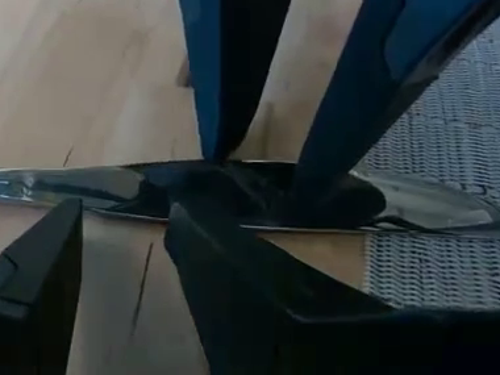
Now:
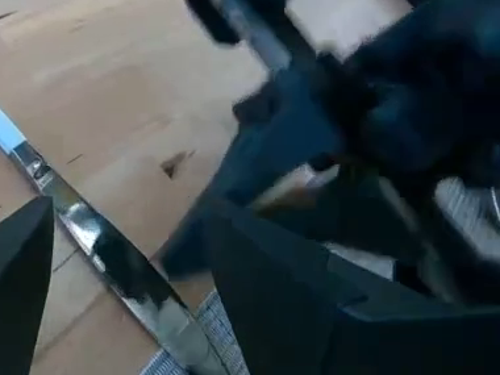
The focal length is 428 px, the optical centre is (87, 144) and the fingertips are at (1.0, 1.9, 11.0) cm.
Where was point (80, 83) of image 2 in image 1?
[19, 75]
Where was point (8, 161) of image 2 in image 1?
out of view
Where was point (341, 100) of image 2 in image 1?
out of view
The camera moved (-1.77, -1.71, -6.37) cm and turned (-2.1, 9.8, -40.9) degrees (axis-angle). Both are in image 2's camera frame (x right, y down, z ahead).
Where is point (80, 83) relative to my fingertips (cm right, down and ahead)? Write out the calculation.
Match in image 1: (19, 75)
Lens distortion: small
Without the rotation = (19, 75) rotated by (2.1, -9.8, 40.9) degrees = (18, 3)
Disparity in y = 3 - 83 = -80 px
Pixels from centre = 3 - 144 = -141 px
Depth = (focal length · move down - pixels from centre · move ahead) / disparity = (428 · (-1.71) - (-141) · (-6.37)) / (-80) = (-731.88 - 898.17) / (-80) = -1630.05 / (-80) = 20.4 cm
Right of the camera = (x - centre x) · depth / focal length = (80 - 87) · 20.4 / 428 = -0.3 cm
Down from the camera = (y - centre y) · depth / focal length = (83 - 144) · 20.4 / 428 = -2.9 cm
Offset = (right, down, depth) - fingertips = (-0.3, -2.9, 20.4) - (1.0, 1.9, 11.0) = (-1.3, -4.8, 9.4) cm
Between the fingers? no
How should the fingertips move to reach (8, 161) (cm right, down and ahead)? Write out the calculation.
Match in image 1: out of view, so can't triangulate
Estimated depth ≈ 16.9 cm
Right of the camera = (x - centre x) · depth / focal length = (8 - 87) · 16.9 / 428 = -3.1 cm
Down from the camera = (y - centre y) · depth / focal length = (161 - 144) · 16.9 / 428 = 0.7 cm
Offset = (right, down, depth) - fingertips = (-3.1, 0.7, 16.9) - (1.0, 1.9, 11.0) = (-4.1, -1.2, 5.9) cm
Between the fingers? no
